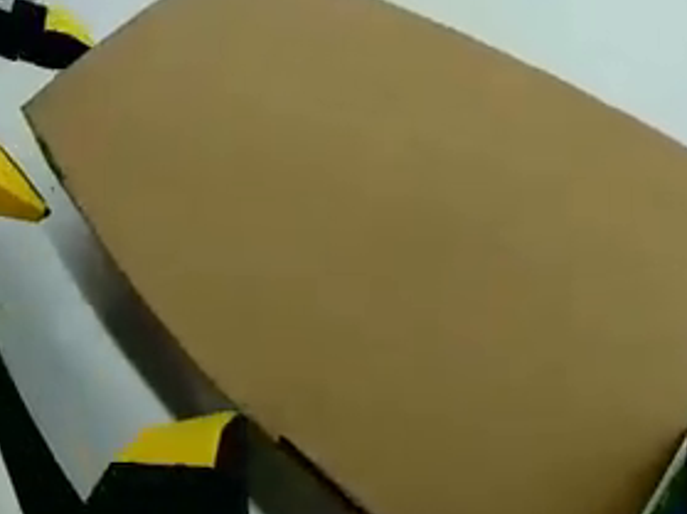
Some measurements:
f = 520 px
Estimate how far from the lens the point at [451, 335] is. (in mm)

roughly 131 millimeters

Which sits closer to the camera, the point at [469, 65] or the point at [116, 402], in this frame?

the point at [469, 65]

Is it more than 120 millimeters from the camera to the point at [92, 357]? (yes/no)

yes

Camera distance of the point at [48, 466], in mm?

roughly 223 millimeters

